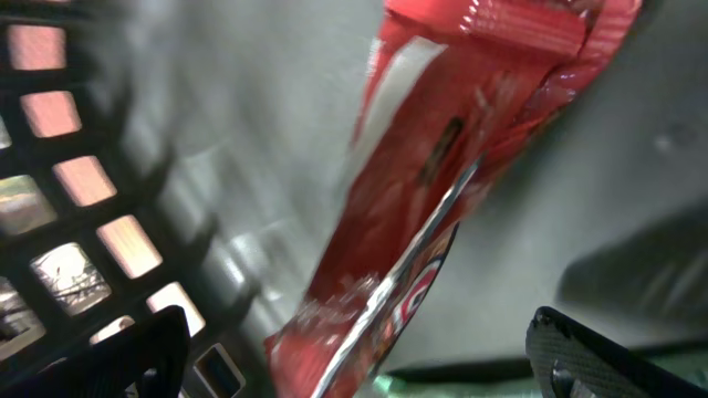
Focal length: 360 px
Operator: Work out how far point (642, 180) is from the camera's viewpoint. Answer in a sentence.
Robot: The camera is 8.3 centimetres from point (642, 180).
Operator: I'd like the distance from the camera to point (575, 292). Answer in a sentence.
Robot: The depth is 10.1 centimetres.
Operator: How far away from the viewer does point (218, 260) sit? Answer in a sentence.
Robot: It's 16.7 centimetres away.
Operator: Tell me how far into the scene point (278, 145) sits, measured from the camera. Answer in a sentence.
Robot: It's roughly 12.7 centimetres from the lens.
Operator: what's the real distance point (642, 180) to point (554, 175)
Tell me briefly.
Robot: Estimated: 1.8 centimetres.
Operator: distance camera point (554, 175)
Answer in a sentence.
Robot: It's about 9.1 centimetres away.
Operator: distance between point (388, 320) and point (575, 292)? Answer in a sentence.
Robot: It's about 5.5 centimetres.
Operator: distance between point (586, 121) and point (218, 260)? Answer in a sentence.
Robot: That's roughly 15.2 centimetres.
